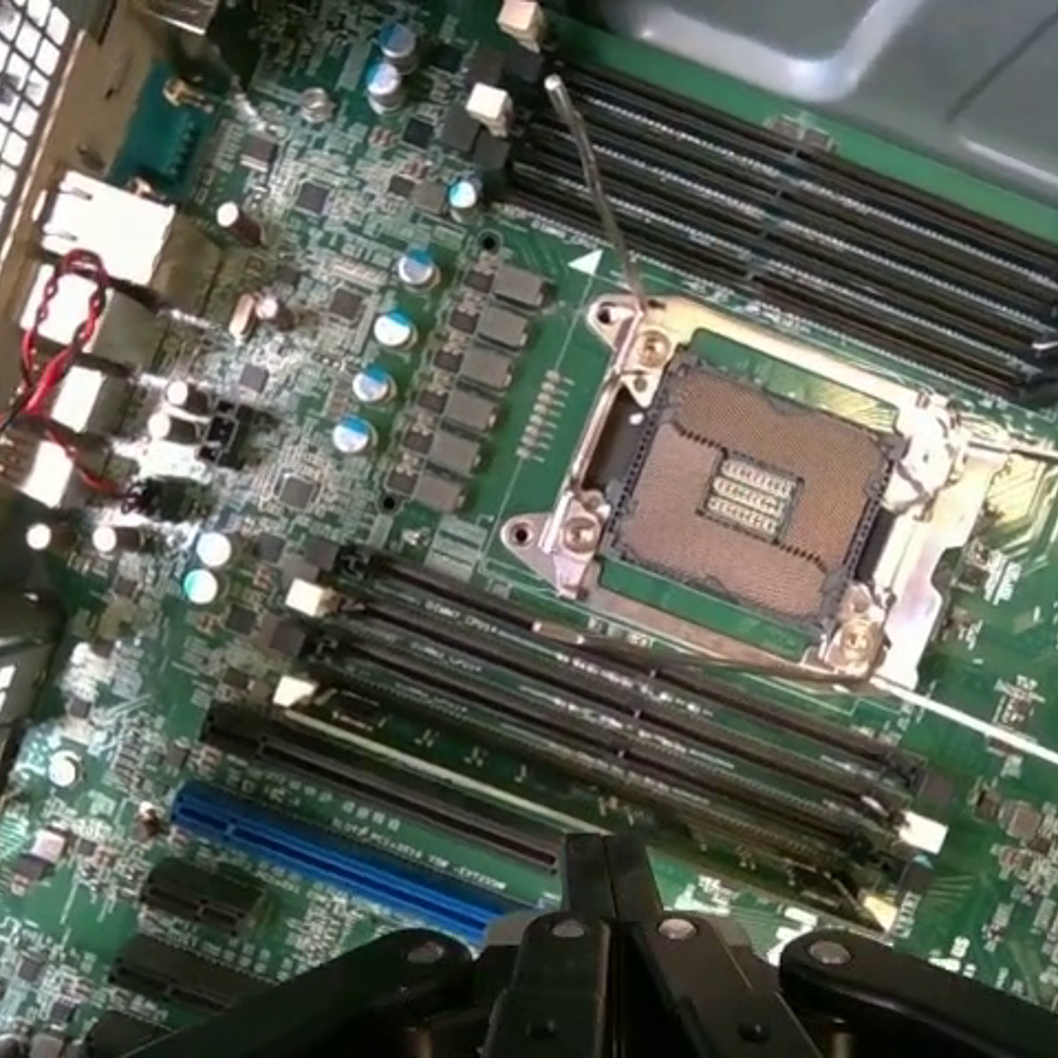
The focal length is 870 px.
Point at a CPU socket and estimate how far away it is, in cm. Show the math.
Location: (796, 512)
Opposite edges: (585, 432), (933, 570)
Span in the image = √((933 − 585)² + (570 − 432)²) = 374 px
True span ≈ 8.6 cm
Depth = focal length × true span / span in the image = 870 × 8.6 / 374 = 20.0 cm
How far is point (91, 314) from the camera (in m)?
0.178
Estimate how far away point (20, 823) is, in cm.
21.0
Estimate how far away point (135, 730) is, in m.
0.210
